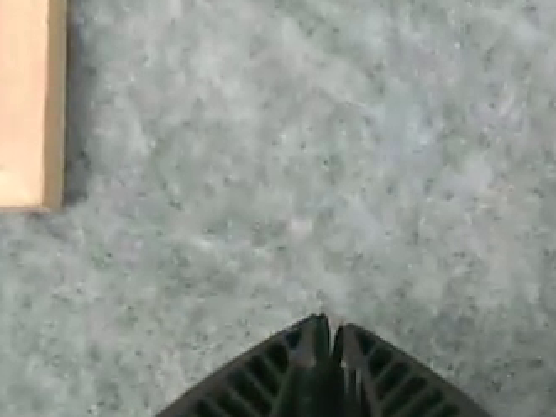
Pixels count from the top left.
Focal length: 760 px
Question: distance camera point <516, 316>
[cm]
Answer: 13.0 cm

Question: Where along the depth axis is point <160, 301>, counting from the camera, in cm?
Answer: 13.4 cm

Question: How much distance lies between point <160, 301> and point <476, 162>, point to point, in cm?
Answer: 6.1 cm

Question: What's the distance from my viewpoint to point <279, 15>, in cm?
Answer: 13.7 cm

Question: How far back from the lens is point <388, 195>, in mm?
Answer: 133 mm

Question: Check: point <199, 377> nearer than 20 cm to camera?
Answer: yes

